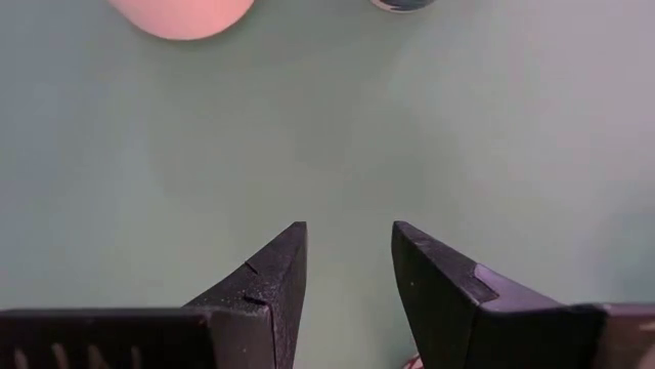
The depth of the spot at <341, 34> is 21 centimetres.
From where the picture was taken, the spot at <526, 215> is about 21 centimetres away.
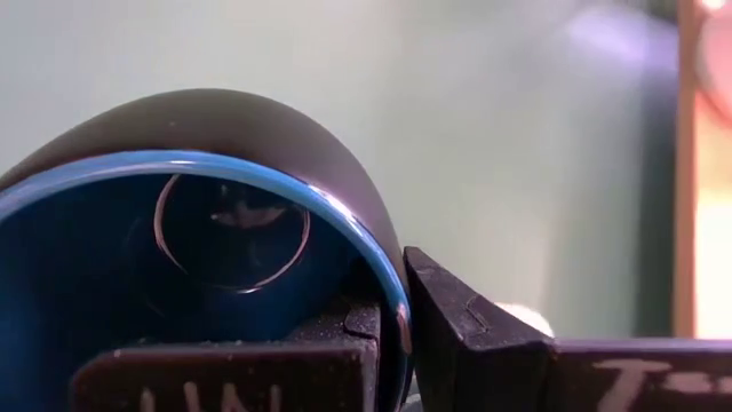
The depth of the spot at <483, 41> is 29 centimetres.
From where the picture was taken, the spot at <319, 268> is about 13 centimetres away.
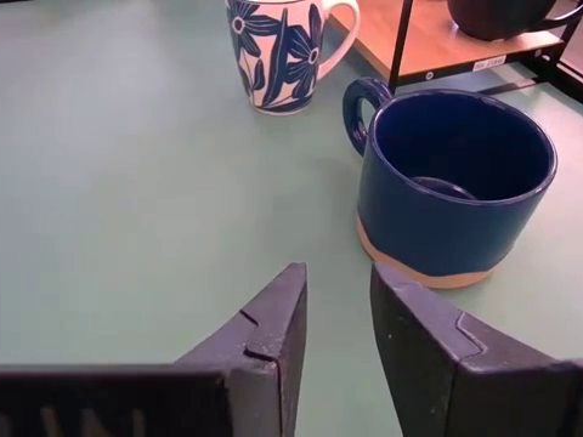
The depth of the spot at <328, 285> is 25 centimetres.
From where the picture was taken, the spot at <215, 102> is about 40 centimetres away.
